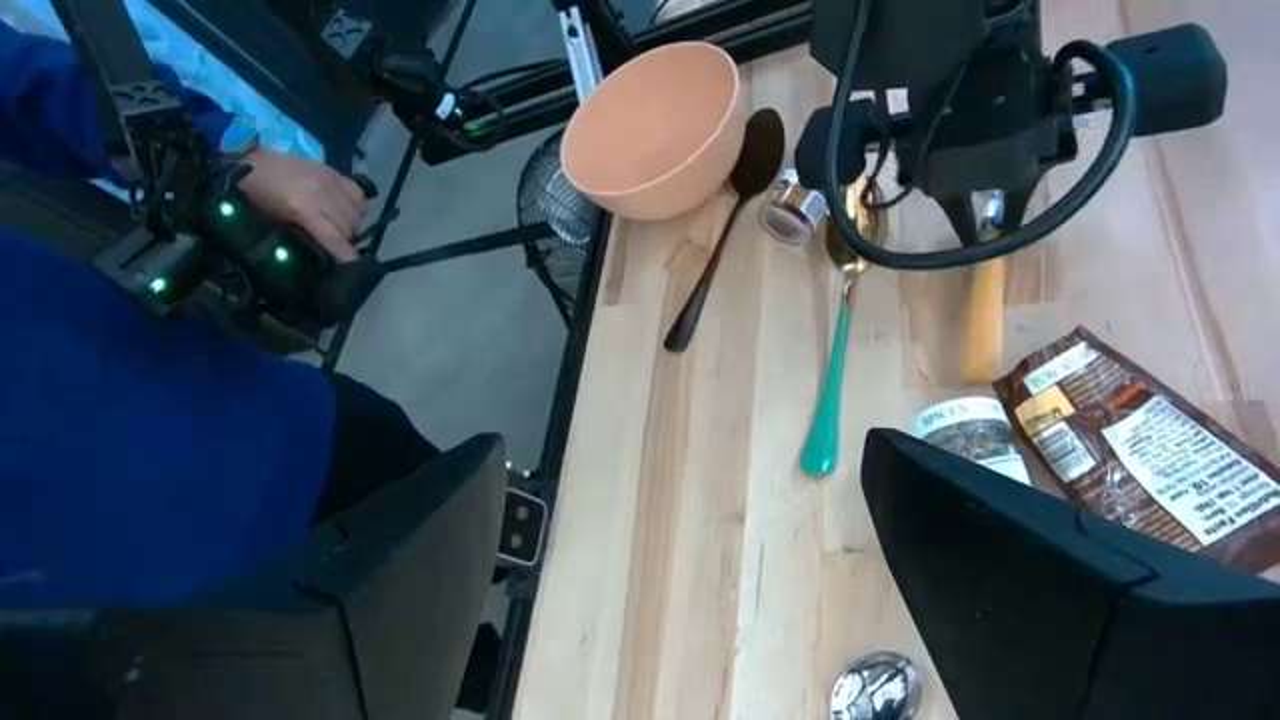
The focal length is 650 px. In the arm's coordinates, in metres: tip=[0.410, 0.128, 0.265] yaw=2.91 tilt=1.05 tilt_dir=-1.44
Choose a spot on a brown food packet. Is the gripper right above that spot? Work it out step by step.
Brown food packet: at (1141, 457)
Where the gripper would land: (960, 667)
Gap right in the image: about 0.098 m
Gap up in the image: about 0.078 m
Image right, in the arm's axes = (cos(yaw), sin(yaw)) = (cos(2.91), sin(2.91)) = (-0.973, 0.230)
Image up, in the arm's axes = (-sin(yaw), cos(yaw)) = (-0.230, -0.973)
Move = gap right * image right + gap up * image up = 0.098 * (-0.973, 0.230) + 0.078 * (-0.230, -0.973) = (-0.113, -0.053) m
Target = tip + move = (0.410, 0.128) + (-0.113, -0.053) = (0.297, 0.075) m
Length of the move = sqrt((-0.113)^2 + (-0.053)^2) = 0.125 m
Lined up (within 0.02 m)? 0.125 >= 0.02, so no
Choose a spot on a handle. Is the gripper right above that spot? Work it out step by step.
Handle: at (821, 457)
Where the gripper would land: (960, 667)
Gap right in the image: about -0.046 m
Gap up in the image: about 0.113 m
Image right, in the arm's axes = (cos(yaw), sin(yaw)) = (cos(2.91), sin(2.91)) = (-0.973, 0.230)
Image up, in the arm's axes = (-sin(yaw), cos(yaw)) = (-0.230, -0.973)
Move = gap right * image right + gap up * image up = -0.046 * (-0.973, 0.230) + 0.113 * (-0.230, -0.973) = (0.019, -0.121) m
Target = tip + move = (0.410, 0.128) + (0.019, -0.121) = (0.429, 0.007) m
Length of the move = sqrt(0.019^2 + (-0.121)^2) = 0.122 m
Lined up (within 0.02 m)? 0.122 >= 0.02, so no
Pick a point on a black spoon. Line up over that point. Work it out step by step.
Black spoon: at (757, 167)
Where the gripper would land: (960, 667)
Gap right in the image: about -0.055 m
Gap up in the image: about 0.349 m
Image right, in the arm's axes = (cos(yaw), sin(yaw)) = (cos(2.91), sin(2.91)) = (-0.973, 0.230)
Image up, in the arm's axes = (-sin(yaw), cos(yaw)) = (-0.230, -0.973)
Move = gap right * image right + gap up * image up = -0.055 * (-0.973, 0.230) + 0.349 * (-0.230, -0.973) = (-0.027, -0.352) m
Target = tip + move = (0.410, 0.128) + (-0.027, -0.352) = (0.383, -0.224) m
Length of the move = sqrt((-0.027)^2 + (-0.352)^2) = 0.353 m
Lined up before the move (within 0.02 m)? 0.353 >= 0.02, so no
